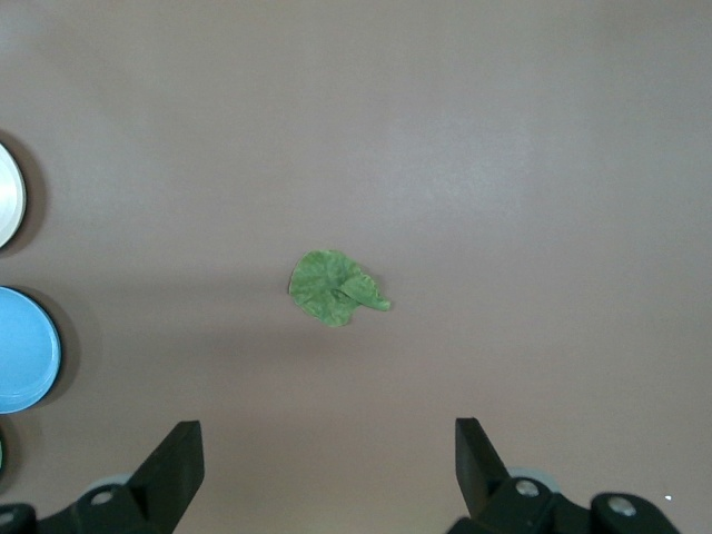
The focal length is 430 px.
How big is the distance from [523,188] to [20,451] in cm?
88.7

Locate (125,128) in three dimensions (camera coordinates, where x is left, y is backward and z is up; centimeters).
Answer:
(33.9, -62.1, 20.4)

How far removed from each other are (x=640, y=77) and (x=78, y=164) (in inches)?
31.68

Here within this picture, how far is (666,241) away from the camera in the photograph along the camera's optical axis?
604 mm

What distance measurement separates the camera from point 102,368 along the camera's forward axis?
26.38 inches

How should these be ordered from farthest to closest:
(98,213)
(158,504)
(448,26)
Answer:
(98,213) > (448,26) > (158,504)

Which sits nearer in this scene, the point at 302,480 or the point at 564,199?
the point at 564,199

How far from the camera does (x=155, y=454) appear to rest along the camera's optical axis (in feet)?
0.41

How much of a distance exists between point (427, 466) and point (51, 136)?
75.3 centimetres

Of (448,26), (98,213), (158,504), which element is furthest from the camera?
(98,213)

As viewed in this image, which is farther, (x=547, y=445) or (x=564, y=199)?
(x=547, y=445)

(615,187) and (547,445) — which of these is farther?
(547,445)

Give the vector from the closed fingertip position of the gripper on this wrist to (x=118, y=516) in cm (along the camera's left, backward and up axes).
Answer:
(4.3, 6.8, 0.4)

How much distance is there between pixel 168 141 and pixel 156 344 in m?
0.31

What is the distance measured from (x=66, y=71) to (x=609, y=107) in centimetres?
76.8

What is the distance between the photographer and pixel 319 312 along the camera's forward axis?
0.64 m

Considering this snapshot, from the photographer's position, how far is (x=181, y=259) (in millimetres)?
642

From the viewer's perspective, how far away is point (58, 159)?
0.63 metres

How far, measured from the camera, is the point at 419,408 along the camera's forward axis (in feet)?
2.15

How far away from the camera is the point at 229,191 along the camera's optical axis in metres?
0.63

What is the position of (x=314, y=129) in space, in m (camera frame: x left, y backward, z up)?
(0.063, -0.608, 0.197)

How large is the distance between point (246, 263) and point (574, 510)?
0.58m

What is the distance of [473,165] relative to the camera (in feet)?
1.98

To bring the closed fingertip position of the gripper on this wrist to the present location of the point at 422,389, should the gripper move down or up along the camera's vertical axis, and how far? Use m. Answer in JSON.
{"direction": "down", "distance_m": 0.123}

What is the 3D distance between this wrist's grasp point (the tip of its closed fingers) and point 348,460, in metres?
0.56

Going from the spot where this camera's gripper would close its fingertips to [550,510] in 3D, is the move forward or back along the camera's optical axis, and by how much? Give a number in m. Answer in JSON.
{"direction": "back", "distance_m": 0.066}

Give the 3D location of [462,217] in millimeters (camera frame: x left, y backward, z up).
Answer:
(-148, -614, 73)
